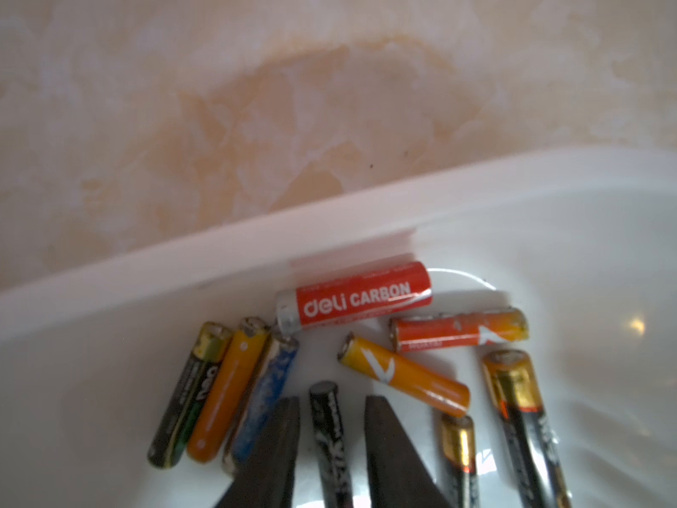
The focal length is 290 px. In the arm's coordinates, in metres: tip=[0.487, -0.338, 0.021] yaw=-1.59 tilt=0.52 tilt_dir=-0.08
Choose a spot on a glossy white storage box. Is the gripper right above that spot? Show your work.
Glossy white storage box: at (26, 426)
Where the gripper would land: (331, 412)
Offset right in the image: about -0.107 m
Offset up in the image: about -0.007 m
Image right, in the arm's axes = (cos(yaw), sin(yaw)) = (cos(-1.59), sin(-1.59)) = (-0.019, -1.000)
Image up, in the arm's axes = (-sin(yaw), cos(yaw)) = (1.000, -0.019)
Move = offset right * image right + offset up * image up = -0.107 * (-0.019, -1.000) + (-0.007) * (1.000, -0.019) = (-0.005, 0.107) m
New position = tip + move = (0.487, -0.338) + (-0.005, 0.107) = (0.482, -0.231) m
Length of the move = sqrt((-0.005)^2 + 0.107^2) = 0.107 m
Lined up (within 0.02 m)? 0.107 >= 0.02, so no
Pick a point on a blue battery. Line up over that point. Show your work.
Blue battery: at (271, 373)
Where the gripper would land: (331, 412)
Offset right in the image: about -0.019 m
Offset up in the image: about 0.014 m
Image right, in the arm's axes = (cos(yaw), sin(yaw)) = (cos(-1.59), sin(-1.59)) = (-0.019, -1.000)
Image up, in the arm's axes = (-sin(yaw), cos(yaw)) = (1.000, -0.019)
Move = offset right * image right + offset up * image up = -0.019 * (-0.019, -1.000) + 0.014 * (1.000, -0.019) = (0.014, 0.019) m
New position = tip + move = (0.487, -0.338) + (0.014, 0.019) = (0.501, -0.319) m
Length of the move = sqrt(0.014^2 + 0.019^2) = 0.024 m
Lined up before moving (within 0.02 m)? 0.024 >= 0.02, so no
